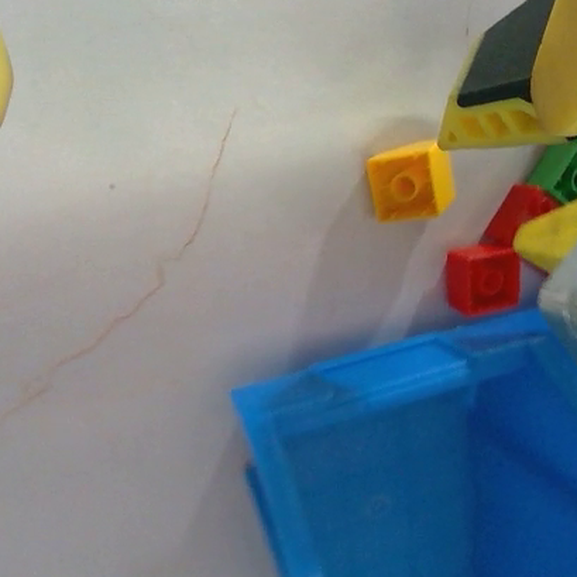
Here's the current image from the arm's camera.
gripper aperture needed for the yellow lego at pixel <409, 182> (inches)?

1.5 in

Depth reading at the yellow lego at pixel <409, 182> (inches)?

10.2 in

